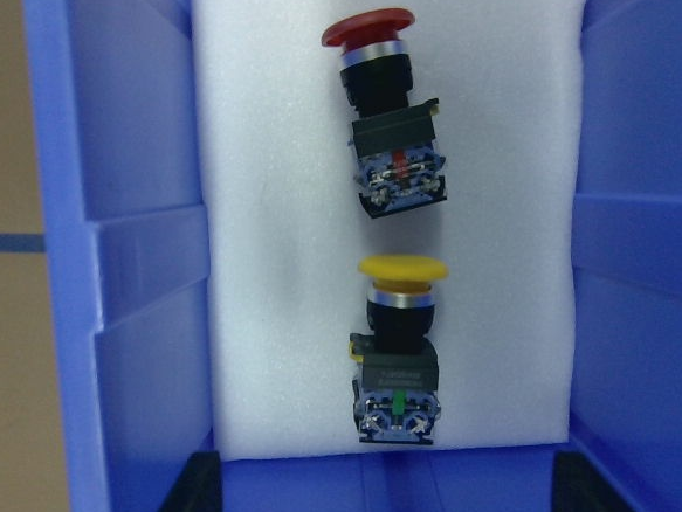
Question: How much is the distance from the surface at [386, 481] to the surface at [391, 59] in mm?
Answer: 179 mm

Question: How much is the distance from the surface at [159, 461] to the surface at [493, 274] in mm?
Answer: 160 mm

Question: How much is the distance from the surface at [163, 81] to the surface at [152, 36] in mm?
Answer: 16 mm

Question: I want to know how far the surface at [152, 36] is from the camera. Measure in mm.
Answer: 199 mm

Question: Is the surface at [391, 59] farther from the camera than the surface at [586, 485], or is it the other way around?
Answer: the surface at [391, 59]

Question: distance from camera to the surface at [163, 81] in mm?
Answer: 207 mm

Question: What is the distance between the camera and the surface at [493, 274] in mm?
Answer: 251 mm

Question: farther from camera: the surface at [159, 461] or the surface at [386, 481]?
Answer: the surface at [386, 481]

